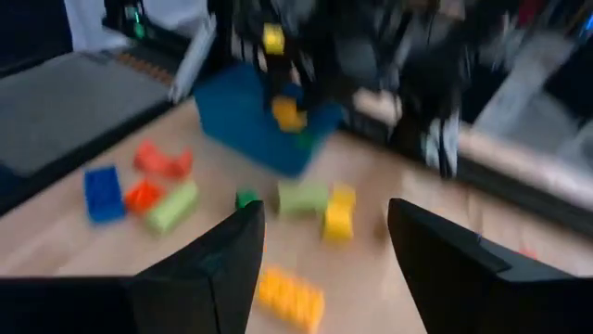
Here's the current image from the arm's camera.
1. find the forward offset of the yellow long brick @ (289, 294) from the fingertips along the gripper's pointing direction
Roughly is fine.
13 cm in the pointing direction.
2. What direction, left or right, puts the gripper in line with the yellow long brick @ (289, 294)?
Left, that's it.
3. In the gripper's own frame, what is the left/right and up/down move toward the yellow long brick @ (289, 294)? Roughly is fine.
Go 2 cm to the left and 15 cm down.
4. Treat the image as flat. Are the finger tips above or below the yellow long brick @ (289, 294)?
The finger tips appear above the yellow long brick @ (289, 294) in the image.
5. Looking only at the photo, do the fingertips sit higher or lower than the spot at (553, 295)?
In the photo, the fingertips appear higher than the spot at (553, 295).
